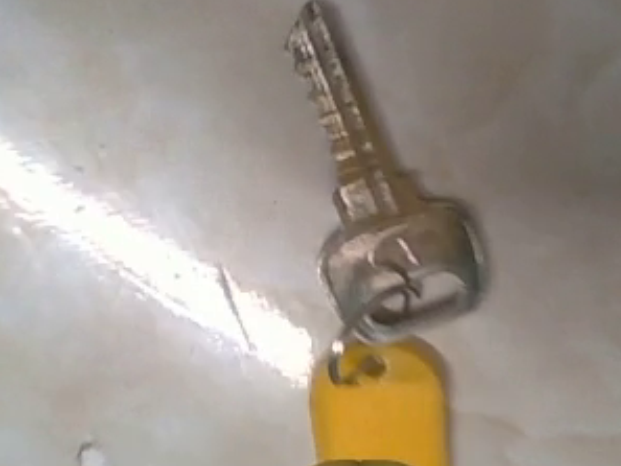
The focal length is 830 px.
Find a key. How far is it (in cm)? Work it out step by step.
Location: (389, 247)
Endpoints: (319, 2), (423, 324)
Size in pixels = sqrt((423 - 319)^2 + (324 - 2)^2) = 338 px
True size: about 5.3 cm
Distance = focal length * true size / size in pixels = 830 * 5.3 / 338 = 13.0 cm
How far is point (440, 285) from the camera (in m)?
0.130
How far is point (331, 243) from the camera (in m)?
0.128
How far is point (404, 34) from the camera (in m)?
0.116
